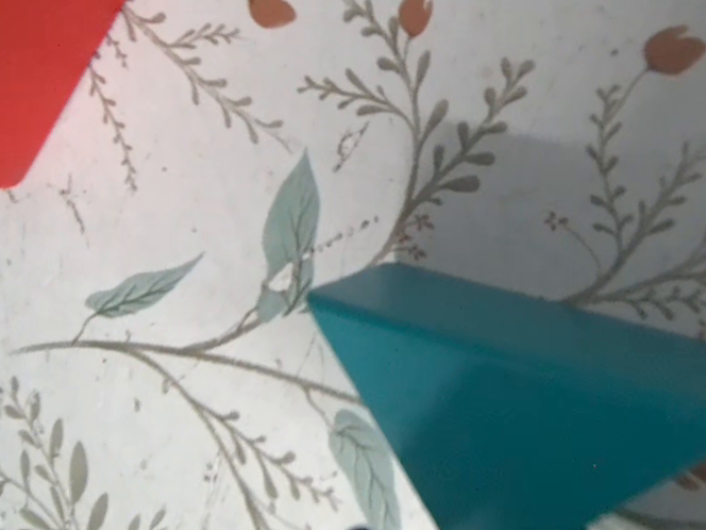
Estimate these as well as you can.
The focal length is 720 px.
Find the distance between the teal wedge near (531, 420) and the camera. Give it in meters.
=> 0.085 meters
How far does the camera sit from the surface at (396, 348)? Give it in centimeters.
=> 9.1 centimeters
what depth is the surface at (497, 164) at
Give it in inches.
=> 4.4 inches
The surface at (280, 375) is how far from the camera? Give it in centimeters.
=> 13.6 centimeters
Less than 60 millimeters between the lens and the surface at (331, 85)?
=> no
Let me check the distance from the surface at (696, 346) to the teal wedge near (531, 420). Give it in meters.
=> 0.031 meters
